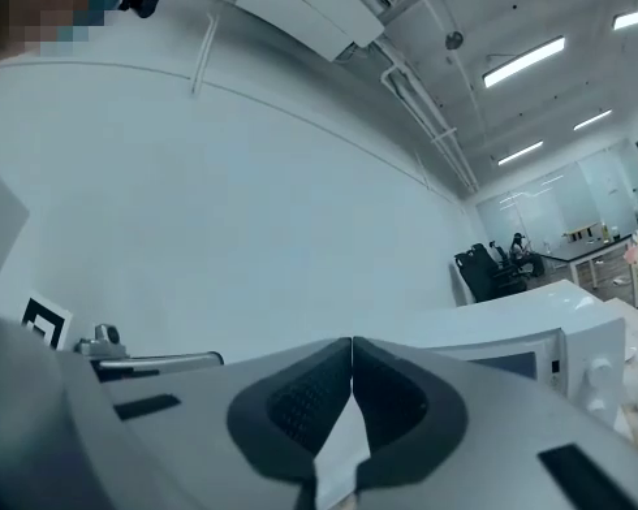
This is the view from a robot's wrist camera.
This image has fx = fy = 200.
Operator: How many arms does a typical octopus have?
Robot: A typical octopus has eight arms.
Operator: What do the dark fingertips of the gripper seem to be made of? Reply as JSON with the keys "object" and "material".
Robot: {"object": "gripper fingertips", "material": "rubber or soft plastic"}
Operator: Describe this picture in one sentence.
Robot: A tilted wide-angle view past a gripper's dark fingertips shows a white appliance with knobs against a plain pale wall, with black chairs, a long table and ceiling lights in the room beyond.
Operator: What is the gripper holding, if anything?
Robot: Nothing; its jaws look empty.
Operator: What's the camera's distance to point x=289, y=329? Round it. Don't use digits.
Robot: sixty-three centimetres
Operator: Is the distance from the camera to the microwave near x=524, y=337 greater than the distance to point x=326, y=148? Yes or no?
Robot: no
